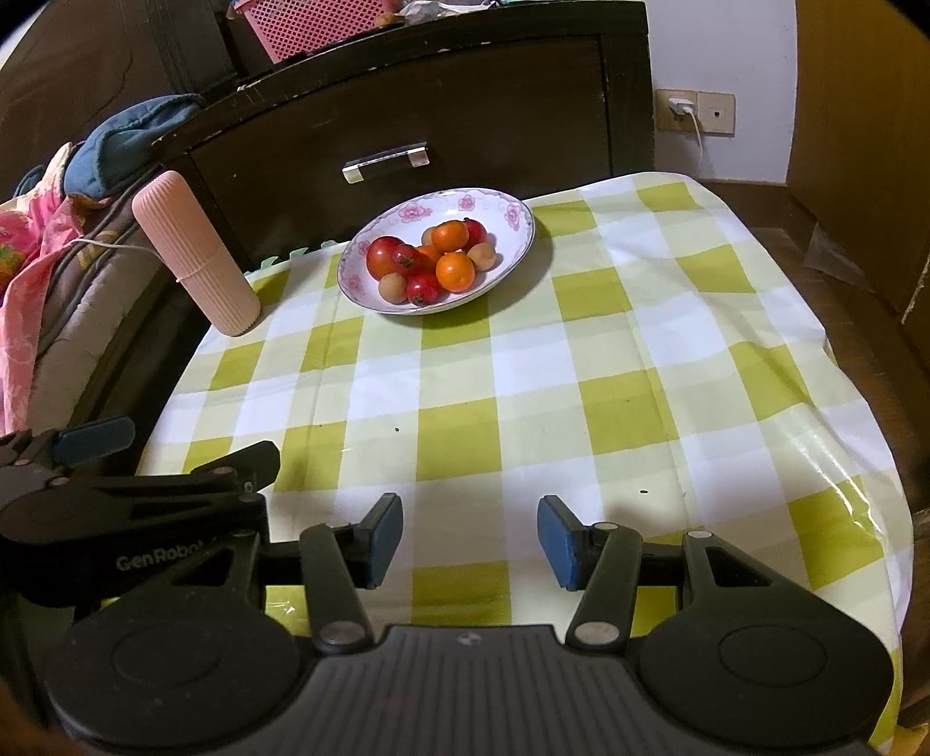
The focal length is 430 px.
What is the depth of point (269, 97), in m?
0.33
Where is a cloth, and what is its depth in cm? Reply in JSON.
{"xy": [647, 374], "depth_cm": 28.1}
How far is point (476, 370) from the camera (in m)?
0.32
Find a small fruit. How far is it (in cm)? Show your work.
Location: (453, 271)
Edge pixels: (441, 286), (468, 258)
Apparent span = √((468 − 441)² + (286 − 258)²) = 39 px
Real span ≈ 3.2 cm
Depth = focal length × real span ÷ apparent span = 430 × 3.2 ÷ 39 = 35.3 cm
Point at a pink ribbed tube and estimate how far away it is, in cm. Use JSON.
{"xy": [166, 208], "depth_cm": 28.7}
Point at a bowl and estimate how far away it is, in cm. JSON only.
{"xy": [508, 221], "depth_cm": 38.9}
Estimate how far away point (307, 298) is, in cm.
42.9
